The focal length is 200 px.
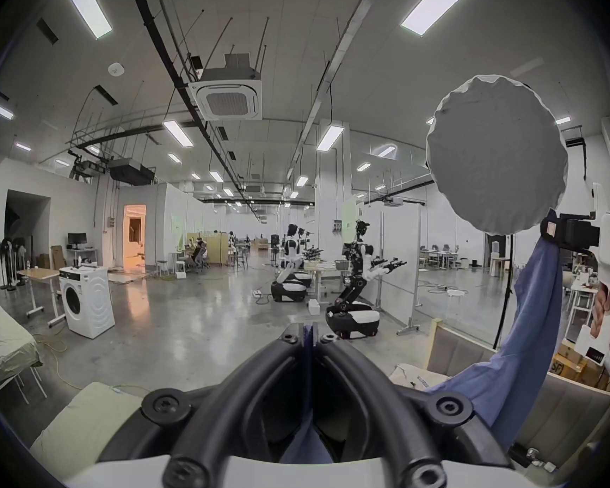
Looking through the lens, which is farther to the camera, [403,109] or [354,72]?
[403,109]

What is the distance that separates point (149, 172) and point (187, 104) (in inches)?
172.34

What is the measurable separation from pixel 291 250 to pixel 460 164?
3.404 m

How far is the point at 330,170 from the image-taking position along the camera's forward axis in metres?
6.096

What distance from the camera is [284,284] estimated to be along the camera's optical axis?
3.986 metres

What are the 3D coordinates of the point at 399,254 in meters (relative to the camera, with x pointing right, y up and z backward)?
(1.432, -0.166, -2.820)

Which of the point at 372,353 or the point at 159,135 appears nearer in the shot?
the point at 372,353

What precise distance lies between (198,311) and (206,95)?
3.518 meters

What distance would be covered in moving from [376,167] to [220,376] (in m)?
8.267

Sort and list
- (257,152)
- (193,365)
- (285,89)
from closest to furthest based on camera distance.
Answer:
1. (193,365)
2. (285,89)
3. (257,152)

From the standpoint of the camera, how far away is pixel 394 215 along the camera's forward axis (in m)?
2.952

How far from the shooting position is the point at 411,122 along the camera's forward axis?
5.126 metres

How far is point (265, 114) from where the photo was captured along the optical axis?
17.882ft

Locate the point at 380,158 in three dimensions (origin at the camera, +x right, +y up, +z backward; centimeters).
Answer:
(294.3, 333.6, -695.3)

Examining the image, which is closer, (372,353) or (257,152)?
(372,353)

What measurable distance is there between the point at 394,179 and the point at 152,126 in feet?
29.578

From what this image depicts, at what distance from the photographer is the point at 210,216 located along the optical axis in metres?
7.293

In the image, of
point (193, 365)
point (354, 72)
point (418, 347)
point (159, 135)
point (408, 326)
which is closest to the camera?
point (193, 365)

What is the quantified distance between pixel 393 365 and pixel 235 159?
27.492 feet

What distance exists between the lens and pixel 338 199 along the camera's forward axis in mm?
6093

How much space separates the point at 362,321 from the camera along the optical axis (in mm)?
2347

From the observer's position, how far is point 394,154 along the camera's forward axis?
6839 millimetres

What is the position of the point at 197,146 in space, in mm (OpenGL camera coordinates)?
(-3669, 3299, -5624)
